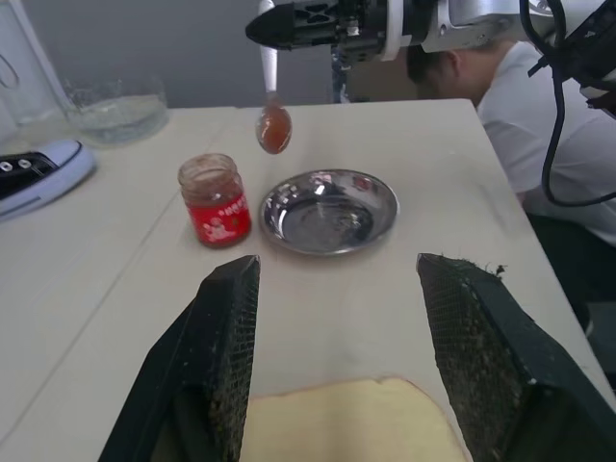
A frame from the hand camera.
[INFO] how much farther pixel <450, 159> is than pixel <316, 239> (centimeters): 10.2
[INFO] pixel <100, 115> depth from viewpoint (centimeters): 65.2
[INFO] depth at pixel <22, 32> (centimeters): 55.6
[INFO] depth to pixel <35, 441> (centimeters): 25.4
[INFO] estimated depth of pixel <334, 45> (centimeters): 29.2
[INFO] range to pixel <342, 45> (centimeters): 28.9
